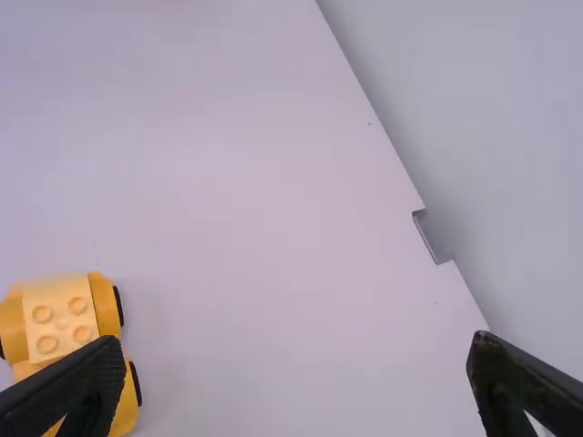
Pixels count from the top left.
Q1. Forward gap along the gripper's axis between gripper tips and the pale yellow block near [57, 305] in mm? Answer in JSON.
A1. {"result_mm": 81}

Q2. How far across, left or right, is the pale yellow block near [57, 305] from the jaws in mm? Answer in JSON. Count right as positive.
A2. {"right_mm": -127}

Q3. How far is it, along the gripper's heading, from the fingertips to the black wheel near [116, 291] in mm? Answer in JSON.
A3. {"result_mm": 109}

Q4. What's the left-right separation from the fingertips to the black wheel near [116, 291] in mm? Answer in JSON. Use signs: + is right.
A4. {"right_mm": -111}

